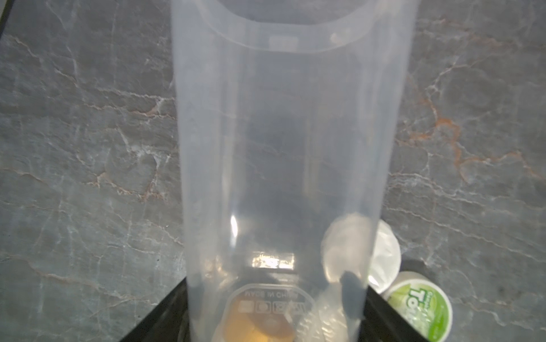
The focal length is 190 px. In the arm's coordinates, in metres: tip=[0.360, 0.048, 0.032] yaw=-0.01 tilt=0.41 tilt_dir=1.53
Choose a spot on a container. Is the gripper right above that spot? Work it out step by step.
Container: at (291, 71)
Going straight down, the gripper lands at: (270, 254)
Gap right in the image ~ 0.013 m
Gap up in the image ~ 0.106 m
Image right, in the arm's axes = (cos(yaw), sin(yaw)) = (cos(-0.01), sin(-0.01)) = (1.000, -0.010)
Image up, in the arm's axes = (-sin(yaw), cos(yaw)) = (0.010, 1.000)
Move = gap right * image right + gap up * image up = 0.013 * (1.000, -0.010) + 0.106 * (0.010, 1.000) = (0.014, 0.106) m
Target = tip + move = (0.360, 0.048) + (0.014, 0.106) = (0.374, 0.154) m
Distance to move = sqrt(0.014**2 + 0.106**2) = 0.107 m
Lined up (within 0.02 m)? 0.107 >= 0.02, so no
